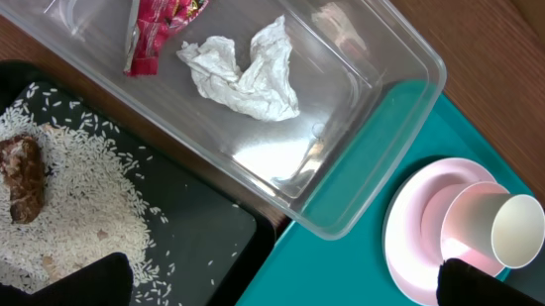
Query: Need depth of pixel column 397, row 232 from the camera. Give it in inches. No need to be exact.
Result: I'd say 15 inches.
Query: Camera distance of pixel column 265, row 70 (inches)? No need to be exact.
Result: It's 12 inches away.
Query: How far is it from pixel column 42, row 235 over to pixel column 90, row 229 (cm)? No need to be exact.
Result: Roughly 4 centimetres in a straight line.
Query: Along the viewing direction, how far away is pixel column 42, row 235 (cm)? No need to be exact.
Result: About 29 centimetres.
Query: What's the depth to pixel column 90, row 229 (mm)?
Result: 300 millimetres.
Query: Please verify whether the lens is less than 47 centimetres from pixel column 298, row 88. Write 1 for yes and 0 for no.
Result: 1
